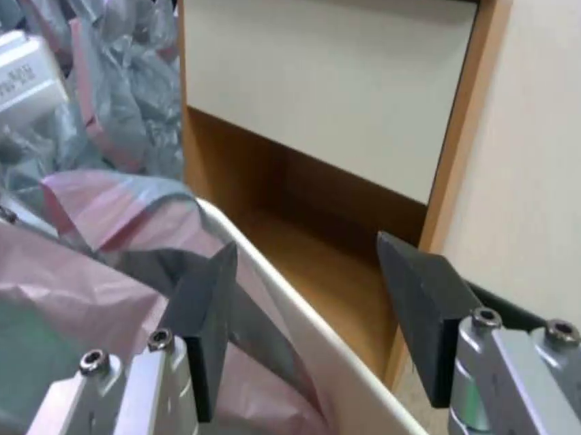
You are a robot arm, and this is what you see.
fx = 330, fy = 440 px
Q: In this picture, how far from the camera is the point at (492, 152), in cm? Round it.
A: Estimated at 61 centimetres.
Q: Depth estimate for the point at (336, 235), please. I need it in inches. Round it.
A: The point at (336, 235) sits about 28 inches away.
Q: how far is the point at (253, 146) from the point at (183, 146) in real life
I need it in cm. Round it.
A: Roughly 19 centimetres.
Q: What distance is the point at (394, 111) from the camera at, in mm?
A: Estimated at 352 millimetres.
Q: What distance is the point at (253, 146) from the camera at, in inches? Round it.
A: 27 inches, roughly.
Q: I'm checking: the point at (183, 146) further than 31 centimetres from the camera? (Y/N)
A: Y
